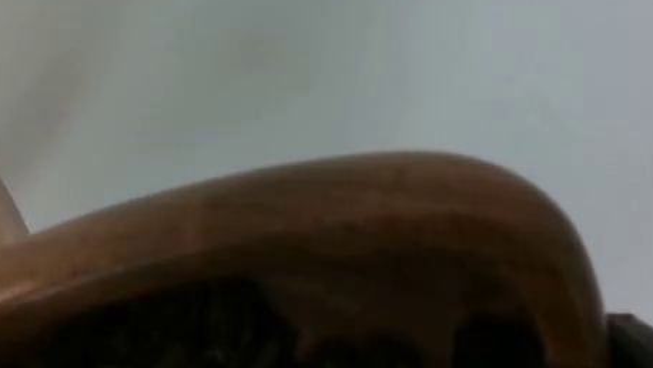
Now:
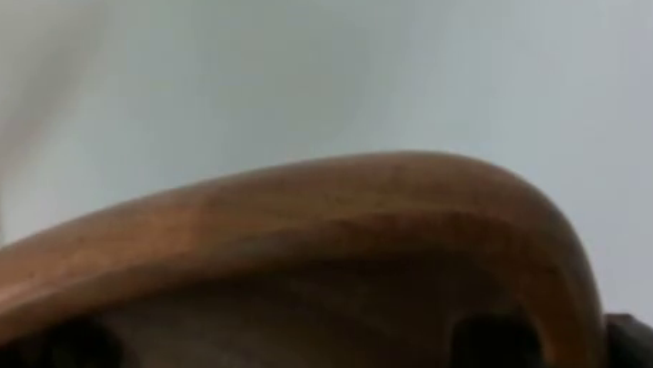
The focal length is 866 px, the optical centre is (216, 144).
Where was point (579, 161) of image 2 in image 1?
[592, 225]
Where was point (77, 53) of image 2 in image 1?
[71, 74]
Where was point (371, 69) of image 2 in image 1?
[389, 113]
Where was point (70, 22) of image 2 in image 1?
[65, 38]
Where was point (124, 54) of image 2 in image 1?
[124, 80]
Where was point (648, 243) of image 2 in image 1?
[652, 313]
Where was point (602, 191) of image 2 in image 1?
[612, 258]
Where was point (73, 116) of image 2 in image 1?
[62, 146]
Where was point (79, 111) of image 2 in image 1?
[69, 141]
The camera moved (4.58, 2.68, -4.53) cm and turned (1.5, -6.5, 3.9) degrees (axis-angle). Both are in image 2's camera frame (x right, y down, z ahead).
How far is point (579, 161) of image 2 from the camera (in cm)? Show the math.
Same point in image 1: (592, 225)
Lens distortion: small
Corrected for the turn = (592, 225) rotated by (-1.5, 6.5, -3.9) degrees = (722, 223)
Parallax in x = 722 - 579 = 143 px
Pixels from centre = 722 - 216 = 506 px
Depth = (focal length * move right - pixels from centre * move ahead) / parallax = (866 * 4.58 - 506 * (-4.53)) / 143 = (3966.28 - (-2292.18)) / 143 = 6258.46 / 143 = 43.8 cm
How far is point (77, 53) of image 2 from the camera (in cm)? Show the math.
Same point in image 1: (71, 74)
Lens distortion: small
Corrected for the turn = (71, 74) rotated by (-1.5, 6.5, -3.9) degrees = (167, 104)
Parallax in x = 167 - 77 = 90 px
Pixels from centre = 167 - 216 = -49 px
Depth = (focal length * move right - pixels from centre * move ahead) / parallax = (866 * 4.58 - (-49) * (-4.53)) / 90 = (3966.28 - 221.97) / 90 = 3744.31 / 90 = 41.6 cm
